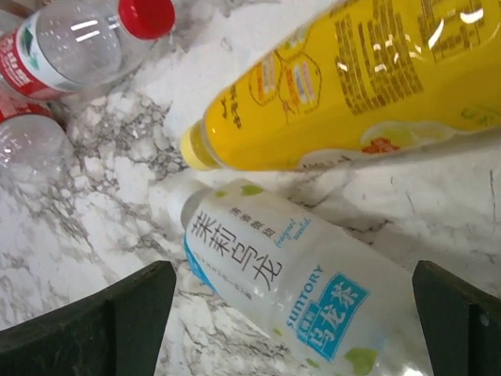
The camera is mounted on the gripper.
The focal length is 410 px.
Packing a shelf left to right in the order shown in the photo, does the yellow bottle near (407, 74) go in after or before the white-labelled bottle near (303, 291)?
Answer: after
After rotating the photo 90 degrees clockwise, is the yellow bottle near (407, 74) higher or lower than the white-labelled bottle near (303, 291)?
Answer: lower
